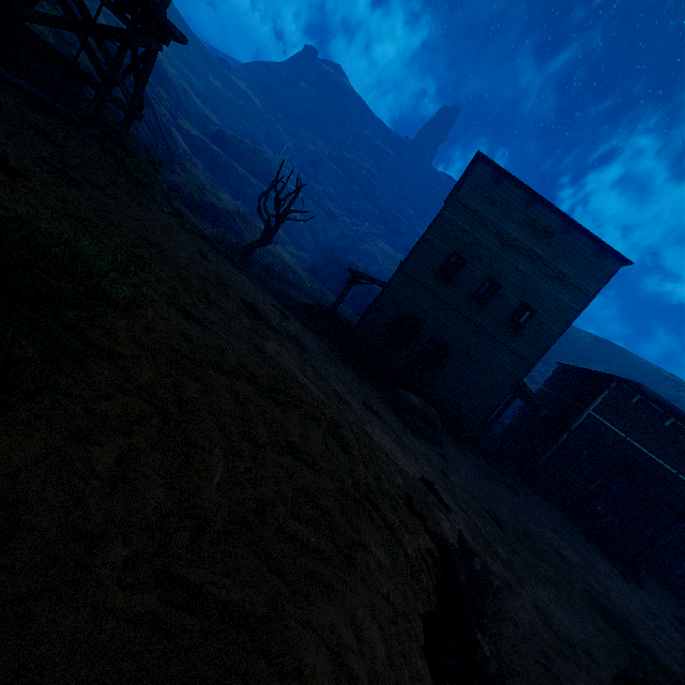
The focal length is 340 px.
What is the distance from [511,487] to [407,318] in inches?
345

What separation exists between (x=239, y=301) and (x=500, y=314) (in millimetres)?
13071

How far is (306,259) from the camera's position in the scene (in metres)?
57.7

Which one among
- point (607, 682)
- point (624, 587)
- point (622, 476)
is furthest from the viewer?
point (622, 476)

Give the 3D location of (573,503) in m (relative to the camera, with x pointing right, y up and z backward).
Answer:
(12.26, -8.56, -18.20)

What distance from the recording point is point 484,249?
16016mm

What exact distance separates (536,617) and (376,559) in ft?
25.8

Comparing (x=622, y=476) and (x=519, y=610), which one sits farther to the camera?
(x=622, y=476)

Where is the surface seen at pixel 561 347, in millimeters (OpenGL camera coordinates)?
(40041, -881, -62656)

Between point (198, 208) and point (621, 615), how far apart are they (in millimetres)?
31351

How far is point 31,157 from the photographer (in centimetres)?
505

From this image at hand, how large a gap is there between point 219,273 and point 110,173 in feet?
11.6

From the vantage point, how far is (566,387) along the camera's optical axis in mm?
21531

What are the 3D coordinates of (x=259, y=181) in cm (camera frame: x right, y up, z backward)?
(-1427, 2772, -5894)

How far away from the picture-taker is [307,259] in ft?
191

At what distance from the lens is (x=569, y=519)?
56.3ft

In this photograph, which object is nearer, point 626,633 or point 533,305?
point 626,633

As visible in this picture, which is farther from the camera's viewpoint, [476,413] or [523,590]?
[476,413]

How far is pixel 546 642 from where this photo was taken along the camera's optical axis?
661 cm

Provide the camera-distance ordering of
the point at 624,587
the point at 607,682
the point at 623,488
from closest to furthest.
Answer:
the point at 607,682
the point at 624,587
the point at 623,488

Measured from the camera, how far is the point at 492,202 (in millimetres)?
15727

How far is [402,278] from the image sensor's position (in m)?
16.6

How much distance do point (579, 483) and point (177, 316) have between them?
2176 cm
